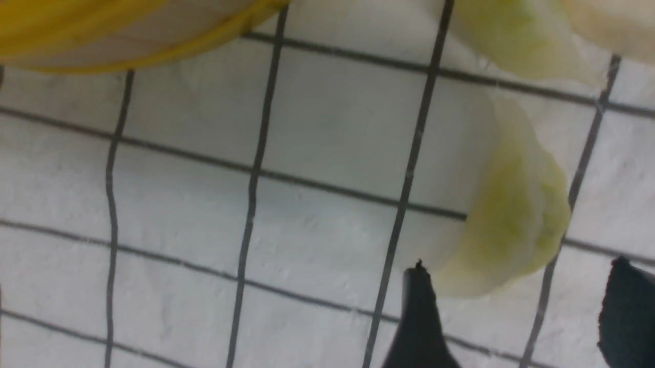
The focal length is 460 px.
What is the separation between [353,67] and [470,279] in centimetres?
7.4

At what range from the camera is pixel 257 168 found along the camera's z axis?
5.98 inches

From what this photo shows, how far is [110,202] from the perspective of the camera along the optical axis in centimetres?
16.3

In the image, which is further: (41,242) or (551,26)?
(41,242)

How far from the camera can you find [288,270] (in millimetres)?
157

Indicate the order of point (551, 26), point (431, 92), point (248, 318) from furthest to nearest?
point (248, 318) > point (431, 92) > point (551, 26)

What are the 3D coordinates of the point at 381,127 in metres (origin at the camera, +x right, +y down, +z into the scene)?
(0.014, -0.020, 0.143)

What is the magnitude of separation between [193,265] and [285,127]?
5.9 cm

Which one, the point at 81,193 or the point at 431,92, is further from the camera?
the point at 81,193

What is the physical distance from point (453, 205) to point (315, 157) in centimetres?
4.6

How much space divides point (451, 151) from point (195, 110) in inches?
3.24

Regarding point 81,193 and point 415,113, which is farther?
point 81,193

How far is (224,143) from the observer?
152 mm

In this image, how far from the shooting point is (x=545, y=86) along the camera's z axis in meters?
0.133

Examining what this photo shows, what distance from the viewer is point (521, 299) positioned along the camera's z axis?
146mm

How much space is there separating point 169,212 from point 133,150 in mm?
24

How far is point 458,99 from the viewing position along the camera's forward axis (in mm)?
137

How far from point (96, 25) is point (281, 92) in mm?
60

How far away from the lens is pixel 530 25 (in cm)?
11.6

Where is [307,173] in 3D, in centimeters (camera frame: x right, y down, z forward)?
(-1.0, -0.6, 14.9)

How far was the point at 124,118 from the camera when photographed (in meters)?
0.156

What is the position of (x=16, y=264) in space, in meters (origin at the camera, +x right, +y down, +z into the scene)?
(-0.120, 0.027, 0.175)

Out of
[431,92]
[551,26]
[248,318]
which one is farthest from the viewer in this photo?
[248,318]
